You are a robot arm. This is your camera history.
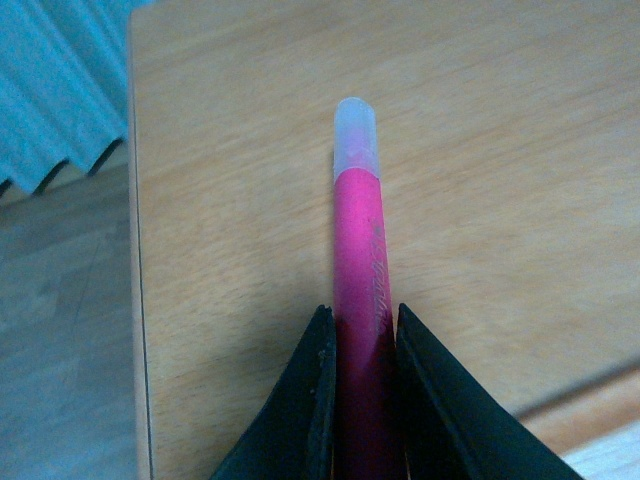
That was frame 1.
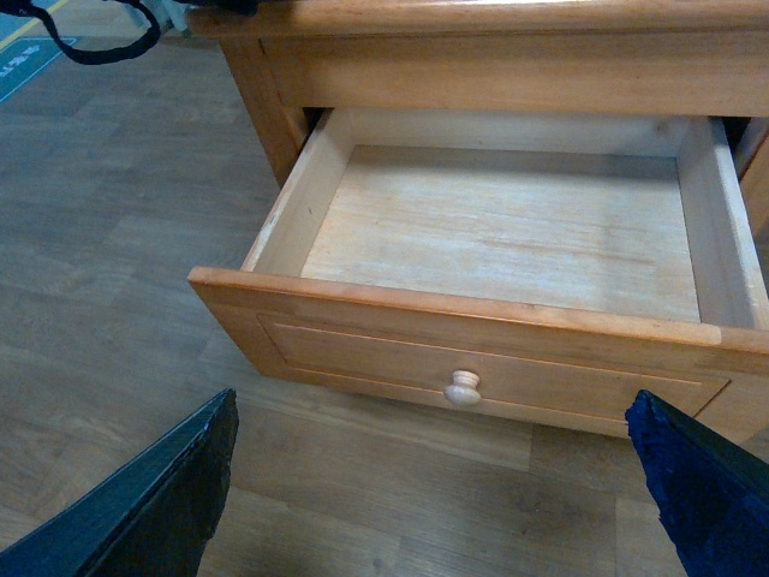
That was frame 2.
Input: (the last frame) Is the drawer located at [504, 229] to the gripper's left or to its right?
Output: To center on the drawer located at [504, 229], the arm must translate right.
